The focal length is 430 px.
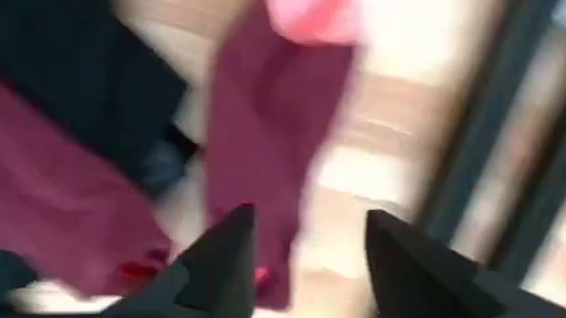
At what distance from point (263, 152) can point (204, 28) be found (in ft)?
0.202

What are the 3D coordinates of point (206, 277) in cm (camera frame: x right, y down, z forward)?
(-1.2, 1.9, 6.8)

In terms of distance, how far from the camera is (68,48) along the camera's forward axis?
15.6 cm

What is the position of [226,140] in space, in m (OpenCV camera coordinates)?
(-0.025, -0.008, 0.189)

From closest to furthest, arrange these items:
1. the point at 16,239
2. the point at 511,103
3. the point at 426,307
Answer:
the point at 426,307
the point at 16,239
the point at 511,103

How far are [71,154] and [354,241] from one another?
0.153 meters

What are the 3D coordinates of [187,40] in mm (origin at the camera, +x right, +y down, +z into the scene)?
(-43, -53, 192)

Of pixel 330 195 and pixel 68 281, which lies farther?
pixel 330 195

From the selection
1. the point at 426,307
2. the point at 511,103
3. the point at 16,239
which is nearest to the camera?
the point at 426,307

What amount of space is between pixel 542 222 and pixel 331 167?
12.2 centimetres

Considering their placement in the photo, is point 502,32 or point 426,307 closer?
point 426,307

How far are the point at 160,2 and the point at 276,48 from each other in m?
0.054

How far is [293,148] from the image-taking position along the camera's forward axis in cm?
19.0

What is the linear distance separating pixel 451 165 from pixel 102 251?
0.170 m

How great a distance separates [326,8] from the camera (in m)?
0.190

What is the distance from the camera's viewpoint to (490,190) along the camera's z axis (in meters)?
0.240

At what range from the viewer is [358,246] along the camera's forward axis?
9.62 inches

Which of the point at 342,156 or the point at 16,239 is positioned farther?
the point at 342,156

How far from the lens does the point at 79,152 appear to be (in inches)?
6.36

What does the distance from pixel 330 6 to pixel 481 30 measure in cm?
7.7

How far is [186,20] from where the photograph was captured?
0.189m

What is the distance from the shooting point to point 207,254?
0.252 feet

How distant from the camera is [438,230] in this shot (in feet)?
0.769
